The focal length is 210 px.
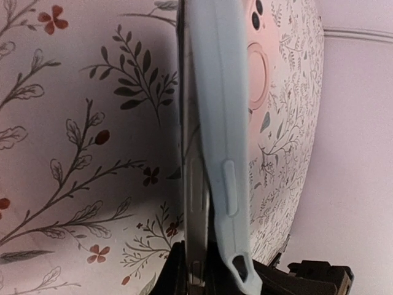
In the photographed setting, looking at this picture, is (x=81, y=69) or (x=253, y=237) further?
(x=253, y=237)

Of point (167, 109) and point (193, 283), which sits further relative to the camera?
point (167, 109)

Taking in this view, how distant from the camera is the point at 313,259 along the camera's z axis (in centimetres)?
59.5

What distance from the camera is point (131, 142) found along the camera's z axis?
0.335ft

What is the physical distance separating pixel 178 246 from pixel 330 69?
720mm

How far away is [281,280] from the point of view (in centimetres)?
9.2

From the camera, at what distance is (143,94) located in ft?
0.33

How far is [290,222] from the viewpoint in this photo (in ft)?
1.86

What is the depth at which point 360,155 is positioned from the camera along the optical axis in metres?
0.51

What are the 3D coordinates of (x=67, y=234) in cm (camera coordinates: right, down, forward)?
(-6.1, 4.3, 8.1)

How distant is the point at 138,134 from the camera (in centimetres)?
10.4

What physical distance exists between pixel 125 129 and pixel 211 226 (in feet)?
0.20

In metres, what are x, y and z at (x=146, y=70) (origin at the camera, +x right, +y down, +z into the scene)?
(-0.024, -0.037, 0.099)

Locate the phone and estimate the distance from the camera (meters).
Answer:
(195, 184), 0.055 meters

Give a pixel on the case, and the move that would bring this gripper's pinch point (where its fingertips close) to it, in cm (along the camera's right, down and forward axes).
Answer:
(222, 123), offset (0.6, -5.6, -4.9)

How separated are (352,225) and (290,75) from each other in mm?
577

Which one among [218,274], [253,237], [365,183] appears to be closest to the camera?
[218,274]

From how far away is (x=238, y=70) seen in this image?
42 millimetres

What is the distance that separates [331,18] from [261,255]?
680mm
